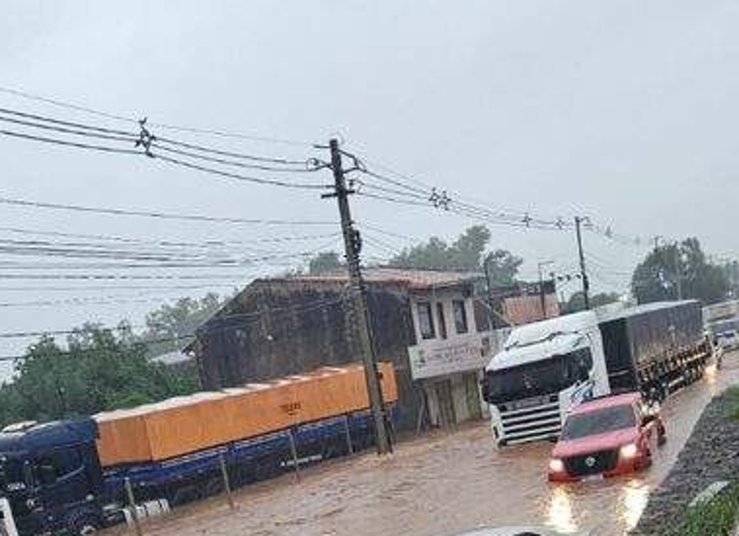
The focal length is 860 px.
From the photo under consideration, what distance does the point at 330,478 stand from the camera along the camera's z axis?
2922 cm

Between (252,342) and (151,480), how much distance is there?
1917 centimetres

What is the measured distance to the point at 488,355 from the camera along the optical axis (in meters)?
40.4

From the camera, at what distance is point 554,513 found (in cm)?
1617

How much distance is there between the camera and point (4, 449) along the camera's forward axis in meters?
25.3

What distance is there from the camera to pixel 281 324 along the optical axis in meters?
46.3

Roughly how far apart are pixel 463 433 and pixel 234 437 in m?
10.3

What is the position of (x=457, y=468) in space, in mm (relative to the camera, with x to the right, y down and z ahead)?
(2669, 6118, 25786)

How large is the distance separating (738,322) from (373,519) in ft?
155

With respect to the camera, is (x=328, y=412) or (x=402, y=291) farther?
(x=402, y=291)

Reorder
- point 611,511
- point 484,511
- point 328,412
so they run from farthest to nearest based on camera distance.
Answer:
point 328,412 → point 484,511 → point 611,511

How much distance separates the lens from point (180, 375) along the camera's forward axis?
152 feet

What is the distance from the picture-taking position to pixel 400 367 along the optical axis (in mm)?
42174

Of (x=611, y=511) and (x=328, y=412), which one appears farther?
(x=328, y=412)

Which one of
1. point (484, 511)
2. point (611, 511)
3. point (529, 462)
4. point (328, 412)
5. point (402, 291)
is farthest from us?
point (402, 291)

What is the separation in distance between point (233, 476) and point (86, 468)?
19.6ft

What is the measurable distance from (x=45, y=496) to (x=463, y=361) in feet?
66.1

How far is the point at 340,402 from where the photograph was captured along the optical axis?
35285mm

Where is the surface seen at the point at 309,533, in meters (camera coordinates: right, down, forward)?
(-1.42, 6.23, 19.88)

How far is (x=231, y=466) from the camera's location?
31.0 m

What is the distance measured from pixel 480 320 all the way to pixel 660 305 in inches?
636

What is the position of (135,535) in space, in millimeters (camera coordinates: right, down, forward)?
(-6754, 7725, 24593)

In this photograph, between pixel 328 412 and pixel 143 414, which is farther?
pixel 328 412
